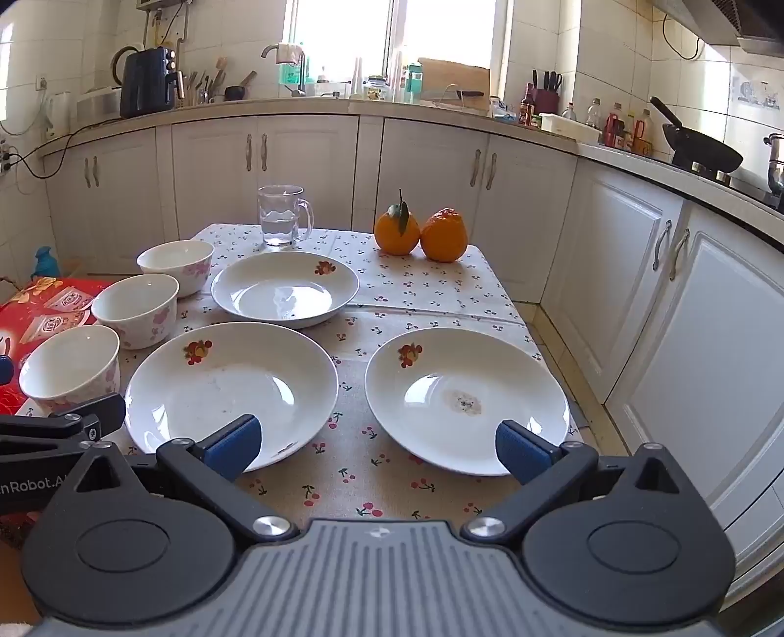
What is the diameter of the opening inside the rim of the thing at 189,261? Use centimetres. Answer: 10.4
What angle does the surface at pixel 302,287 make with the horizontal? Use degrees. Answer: 6
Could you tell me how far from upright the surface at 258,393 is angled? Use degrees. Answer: 85
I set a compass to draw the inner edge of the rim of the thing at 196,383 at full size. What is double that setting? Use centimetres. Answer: 16.5
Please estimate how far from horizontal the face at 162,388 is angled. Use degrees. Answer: 38
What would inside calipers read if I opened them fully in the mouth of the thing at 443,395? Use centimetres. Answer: 16.5
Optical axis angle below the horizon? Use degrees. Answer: 31
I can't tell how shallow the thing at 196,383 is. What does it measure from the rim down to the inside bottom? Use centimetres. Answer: 2.7
